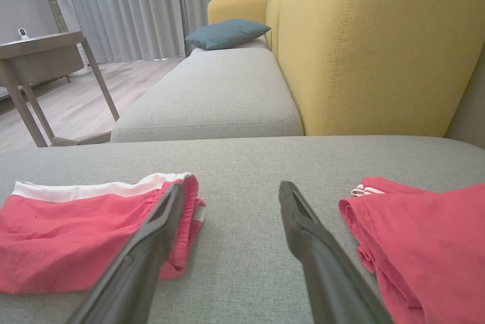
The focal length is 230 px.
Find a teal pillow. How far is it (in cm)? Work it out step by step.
Location: (226, 33)
Opposite edges: (192, 43), (263, 24)
Apparent span = √((263 − 192)² + (43 − 24)²) = 73 px
Real span ≈ 51.7 cm
Depth = focal length × real span ÷ apparent span = 230 × 51.7 ÷ 73 = 162.9 cm
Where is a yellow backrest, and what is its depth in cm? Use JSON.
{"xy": [382, 37], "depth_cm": 42.8}
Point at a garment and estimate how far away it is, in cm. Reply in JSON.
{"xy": [42, 248], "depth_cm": 20.6}
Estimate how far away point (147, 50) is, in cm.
355.3
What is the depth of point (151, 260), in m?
0.073
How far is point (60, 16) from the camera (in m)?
2.778
